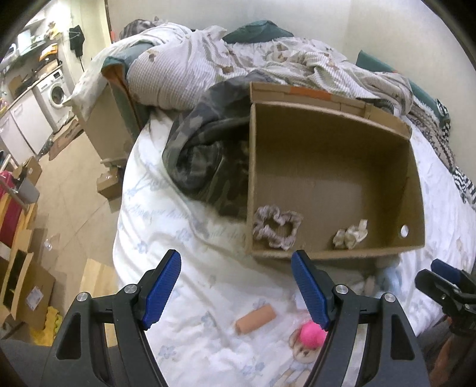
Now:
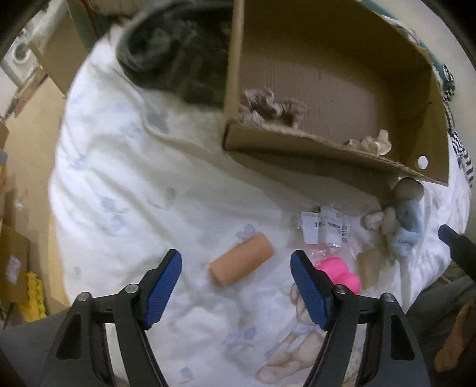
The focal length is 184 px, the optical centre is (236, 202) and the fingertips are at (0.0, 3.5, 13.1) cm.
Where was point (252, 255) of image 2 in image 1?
[262, 316]
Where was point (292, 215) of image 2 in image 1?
[290, 292]
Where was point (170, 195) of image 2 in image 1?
[212, 280]
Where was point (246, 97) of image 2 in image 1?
[260, 215]
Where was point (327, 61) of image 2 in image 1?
[322, 167]
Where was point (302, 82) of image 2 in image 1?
[300, 193]
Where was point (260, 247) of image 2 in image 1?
[268, 312]
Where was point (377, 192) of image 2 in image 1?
[358, 267]
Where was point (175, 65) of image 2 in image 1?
[211, 186]
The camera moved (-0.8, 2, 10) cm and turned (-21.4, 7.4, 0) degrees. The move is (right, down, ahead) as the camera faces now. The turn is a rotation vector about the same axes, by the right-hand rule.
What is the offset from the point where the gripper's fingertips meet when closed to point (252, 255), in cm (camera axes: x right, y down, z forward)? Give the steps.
Match in image 1: (262, 316)
Lens distortion: too large to triangulate
Depth ≈ 13.9 cm
Right of the camera ≈ 1.3 cm
Down from the camera ≈ 4.2 cm
Offset = (right, down, depth) - fingertips = (1.3, 4.2, 13.9) - (0.0, 3.5, 13.1) = (1.3, 0.7, 0.8) cm
Between the fingers? maybe
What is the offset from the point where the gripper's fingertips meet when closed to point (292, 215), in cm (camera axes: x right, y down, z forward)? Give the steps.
Match in image 1: (290, 292)
Lens distortion: too large to triangulate
Depth ≈ 16.0 cm
Right of the camera ≈ 5.1 cm
Down from the camera ≈ 1.1 cm
Offset = (right, down, depth) - fingertips = (5.1, 1.1, 16.0) - (0.0, 3.5, 13.1) = (5.1, -2.4, 2.9) cm
Between the fingers? no
